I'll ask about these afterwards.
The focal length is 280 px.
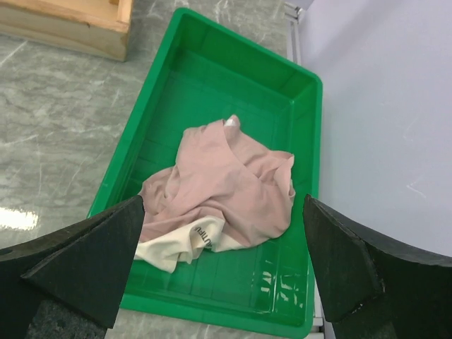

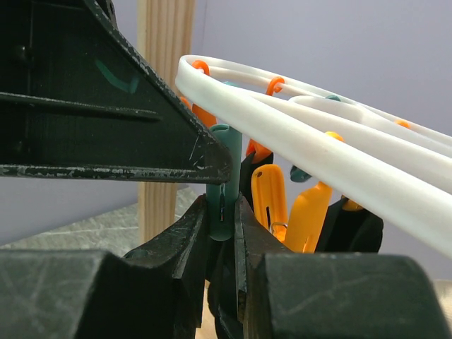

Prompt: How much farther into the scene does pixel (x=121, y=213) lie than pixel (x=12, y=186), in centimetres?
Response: 15.4 cm.

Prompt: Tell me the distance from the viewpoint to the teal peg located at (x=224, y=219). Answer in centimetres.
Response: 13.0 cm.

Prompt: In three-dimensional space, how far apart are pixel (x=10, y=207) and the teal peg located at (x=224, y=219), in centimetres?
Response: 60.1 cm.

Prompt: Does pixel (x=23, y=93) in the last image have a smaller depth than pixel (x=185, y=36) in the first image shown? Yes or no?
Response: Yes.

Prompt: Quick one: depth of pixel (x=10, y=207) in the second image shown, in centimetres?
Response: 54.2 cm.

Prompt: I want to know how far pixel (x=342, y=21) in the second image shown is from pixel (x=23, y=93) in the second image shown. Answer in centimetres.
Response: 41.0 cm.

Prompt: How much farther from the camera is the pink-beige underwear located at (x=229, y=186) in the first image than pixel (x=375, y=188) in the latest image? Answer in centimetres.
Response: 28.0 cm.

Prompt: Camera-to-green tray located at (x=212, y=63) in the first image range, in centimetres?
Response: 44.3 cm.

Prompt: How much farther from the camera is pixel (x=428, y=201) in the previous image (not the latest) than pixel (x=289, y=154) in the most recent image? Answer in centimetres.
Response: 21.0 cm.

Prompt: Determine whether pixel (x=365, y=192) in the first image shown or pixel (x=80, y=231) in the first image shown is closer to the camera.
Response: Pixel (x=80, y=231) in the first image shown.

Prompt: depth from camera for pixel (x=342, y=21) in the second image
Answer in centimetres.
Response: 38.4 cm.

